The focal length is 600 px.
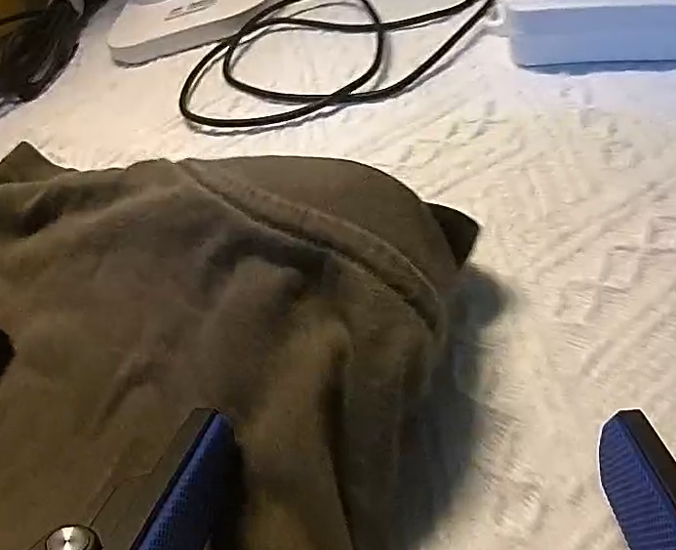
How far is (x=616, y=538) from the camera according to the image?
0.105m

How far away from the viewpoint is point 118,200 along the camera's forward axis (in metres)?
0.171

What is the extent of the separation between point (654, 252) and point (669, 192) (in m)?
0.024

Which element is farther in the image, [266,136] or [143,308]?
[266,136]

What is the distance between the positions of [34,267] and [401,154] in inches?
4.93

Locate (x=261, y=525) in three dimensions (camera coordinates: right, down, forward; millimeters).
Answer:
(-15, 46, 105)

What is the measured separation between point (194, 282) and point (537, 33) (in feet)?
0.471

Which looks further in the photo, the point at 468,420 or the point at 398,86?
the point at 398,86

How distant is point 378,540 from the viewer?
116 millimetres

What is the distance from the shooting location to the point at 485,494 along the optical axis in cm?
12.1

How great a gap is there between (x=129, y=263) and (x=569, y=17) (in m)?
0.162

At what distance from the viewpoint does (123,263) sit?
157mm

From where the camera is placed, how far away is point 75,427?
142 mm

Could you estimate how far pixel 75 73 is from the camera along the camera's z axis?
0.305 metres

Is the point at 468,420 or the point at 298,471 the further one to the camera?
the point at 468,420

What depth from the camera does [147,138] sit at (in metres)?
0.240

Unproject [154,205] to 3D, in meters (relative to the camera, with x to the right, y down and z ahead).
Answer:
(-0.049, -0.018, 0.154)

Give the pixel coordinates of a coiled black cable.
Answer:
(297, 64)
